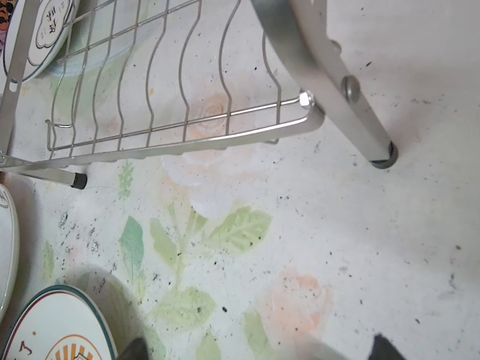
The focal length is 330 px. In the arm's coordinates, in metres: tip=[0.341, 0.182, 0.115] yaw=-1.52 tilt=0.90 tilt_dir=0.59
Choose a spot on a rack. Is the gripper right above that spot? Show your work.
Rack: pixel (197, 62)
Going straight down, the gripper lands at: (358, 312)
Gap right in the picture ≈ -0.123 m
Gap up in the picture ≈ 0.185 m
Picture right, in the arm's axes = (cos(yaw), sin(yaw)) = (cos(-1.52), sin(-1.52)) = (0.051, -0.999)
Picture up, in the arm's axes = (-sin(yaw), cos(yaw)) = (0.999, 0.051)
Move = gap right * picture right + gap up * picture up = -0.123 * (0.051, -0.999) + 0.185 * (0.999, 0.051) = (0.179, 0.132) m
New position = tip + move = (0.341, 0.182) + (0.179, 0.132) = (0.520, 0.314) m
Length of the move = sqrt(0.179^2 + 0.132^2) = 0.222 m
Lined up (within 0.02 m)? 0.222 >= 0.02, so no
